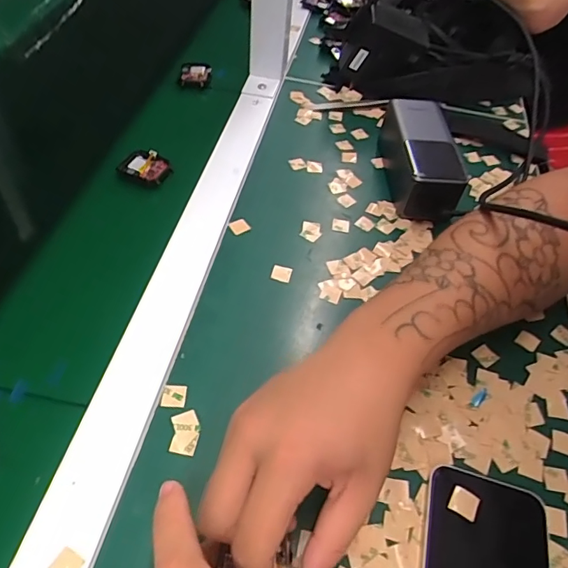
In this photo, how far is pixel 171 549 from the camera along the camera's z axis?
0.196m

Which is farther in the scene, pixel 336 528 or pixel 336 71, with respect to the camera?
pixel 336 71

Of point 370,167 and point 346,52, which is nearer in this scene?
point 370,167

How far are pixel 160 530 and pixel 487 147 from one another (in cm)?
51.2

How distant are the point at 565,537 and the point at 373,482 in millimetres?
144

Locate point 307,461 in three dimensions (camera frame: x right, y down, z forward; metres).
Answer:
(0.011, 0.083, 0.228)

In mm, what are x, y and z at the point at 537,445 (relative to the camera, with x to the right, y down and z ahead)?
(171, 109, 331)

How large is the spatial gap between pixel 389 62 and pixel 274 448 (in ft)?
1.558

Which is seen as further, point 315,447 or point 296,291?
point 296,291

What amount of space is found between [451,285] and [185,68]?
17.67 inches

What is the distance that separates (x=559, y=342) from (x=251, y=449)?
283 mm

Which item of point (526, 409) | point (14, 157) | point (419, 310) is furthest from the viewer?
point (14, 157)

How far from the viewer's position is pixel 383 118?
1.846ft

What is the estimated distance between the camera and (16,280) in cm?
96.9

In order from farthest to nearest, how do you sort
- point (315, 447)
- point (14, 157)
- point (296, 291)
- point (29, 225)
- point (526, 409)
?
point (29, 225) > point (14, 157) > point (296, 291) > point (526, 409) > point (315, 447)

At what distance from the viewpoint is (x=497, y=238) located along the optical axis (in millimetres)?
333

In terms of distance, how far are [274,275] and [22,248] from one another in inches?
29.79

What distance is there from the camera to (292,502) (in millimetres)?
220

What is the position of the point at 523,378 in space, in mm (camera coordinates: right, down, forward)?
(178, 70, 363)

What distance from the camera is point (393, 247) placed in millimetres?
432

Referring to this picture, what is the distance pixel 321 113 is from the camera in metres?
0.558

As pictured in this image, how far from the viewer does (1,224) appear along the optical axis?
92.0cm

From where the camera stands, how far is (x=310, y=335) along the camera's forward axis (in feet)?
1.202
